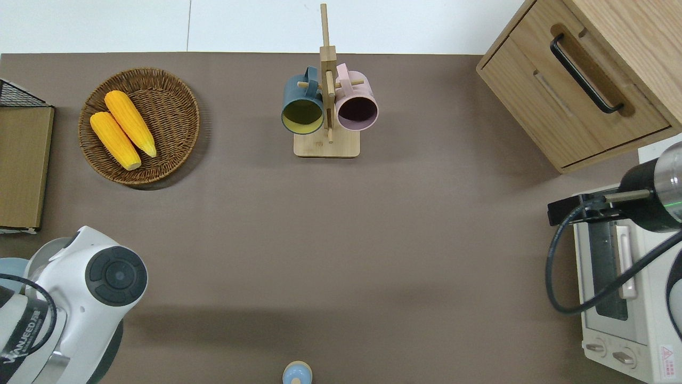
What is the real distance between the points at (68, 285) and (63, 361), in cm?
7.7
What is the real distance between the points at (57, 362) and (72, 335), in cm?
2.7
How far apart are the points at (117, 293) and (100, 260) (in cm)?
4.2
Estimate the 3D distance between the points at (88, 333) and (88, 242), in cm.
18.3
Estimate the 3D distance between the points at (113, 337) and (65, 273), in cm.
9.3
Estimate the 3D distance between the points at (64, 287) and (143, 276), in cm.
7.6
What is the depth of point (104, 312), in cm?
39.9
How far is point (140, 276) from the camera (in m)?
0.43
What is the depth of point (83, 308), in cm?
39.1
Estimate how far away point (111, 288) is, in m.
0.40
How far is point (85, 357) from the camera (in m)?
0.40
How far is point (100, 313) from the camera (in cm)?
39.8
